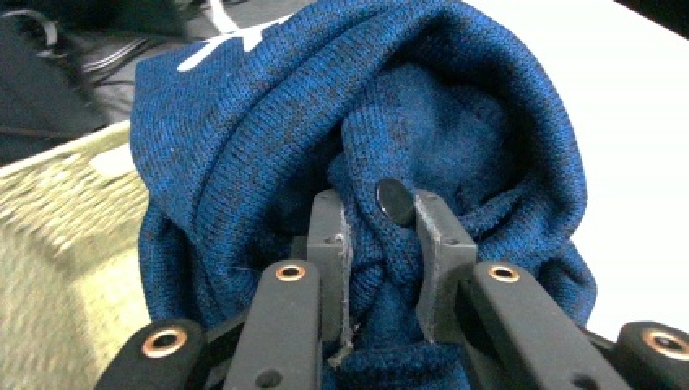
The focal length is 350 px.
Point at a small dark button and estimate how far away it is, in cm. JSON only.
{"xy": [394, 195], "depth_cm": 8.9}
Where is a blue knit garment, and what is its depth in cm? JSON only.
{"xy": [385, 88], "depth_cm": 9.0}
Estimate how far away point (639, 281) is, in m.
0.324
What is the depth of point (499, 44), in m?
0.085
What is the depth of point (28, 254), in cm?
28.2
